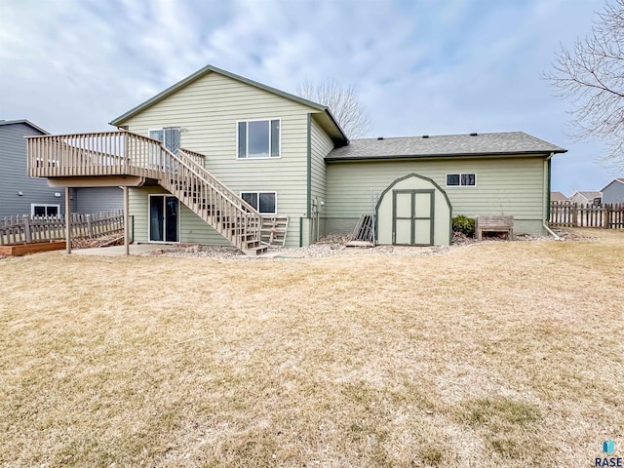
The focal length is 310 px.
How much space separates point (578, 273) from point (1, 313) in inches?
367

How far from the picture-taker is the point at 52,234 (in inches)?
472

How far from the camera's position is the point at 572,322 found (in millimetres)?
3666

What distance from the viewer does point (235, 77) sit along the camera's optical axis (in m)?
11.1

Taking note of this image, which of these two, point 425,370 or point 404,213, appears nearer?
point 425,370

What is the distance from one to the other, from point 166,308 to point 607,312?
19.0ft

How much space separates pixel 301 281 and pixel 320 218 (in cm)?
745

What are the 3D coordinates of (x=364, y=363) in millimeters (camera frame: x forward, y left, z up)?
(2848, -478, -1184)

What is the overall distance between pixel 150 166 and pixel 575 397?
33.5ft

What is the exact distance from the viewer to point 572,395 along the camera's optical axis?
2334mm

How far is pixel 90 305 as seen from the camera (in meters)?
4.47

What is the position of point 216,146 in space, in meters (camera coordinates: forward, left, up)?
(11.58, 3.54, 3.25)

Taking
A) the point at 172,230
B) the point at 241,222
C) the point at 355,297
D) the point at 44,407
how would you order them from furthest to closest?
the point at 172,230 → the point at 241,222 → the point at 355,297 → the point at 44,407

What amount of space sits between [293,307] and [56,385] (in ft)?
8.35

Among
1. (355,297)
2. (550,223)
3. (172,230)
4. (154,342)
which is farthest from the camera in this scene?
(550,223)

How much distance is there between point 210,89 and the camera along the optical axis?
37.6ft

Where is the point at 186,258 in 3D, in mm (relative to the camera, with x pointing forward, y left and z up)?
(8555, 3450, -685)

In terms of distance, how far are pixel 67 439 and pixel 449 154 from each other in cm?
1334

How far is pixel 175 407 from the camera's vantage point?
88.6 inches

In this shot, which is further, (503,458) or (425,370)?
(425,370)

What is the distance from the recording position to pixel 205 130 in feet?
38.1

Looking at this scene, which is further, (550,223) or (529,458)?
(550,223)

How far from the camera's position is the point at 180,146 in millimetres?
11852
